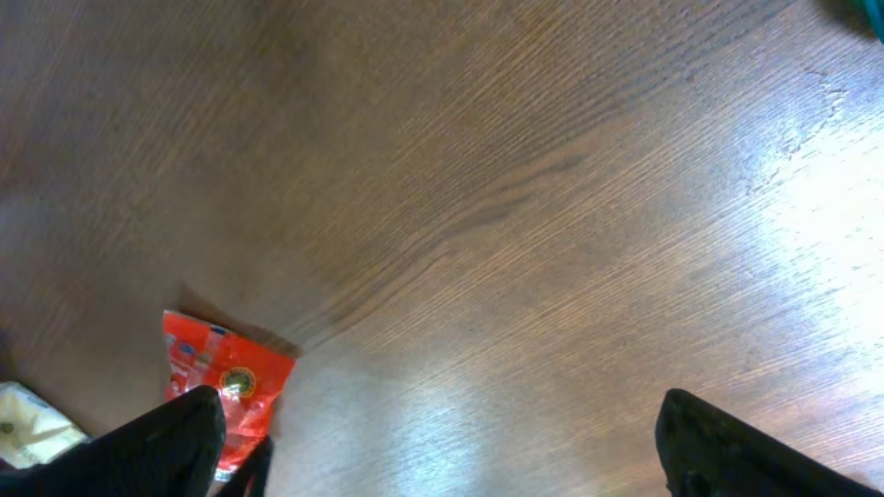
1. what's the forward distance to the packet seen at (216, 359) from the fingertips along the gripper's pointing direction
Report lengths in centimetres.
Something like 23.5 cm.
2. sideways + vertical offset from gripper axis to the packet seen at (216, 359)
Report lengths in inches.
Go 7.6 in left and 6.9 in down.
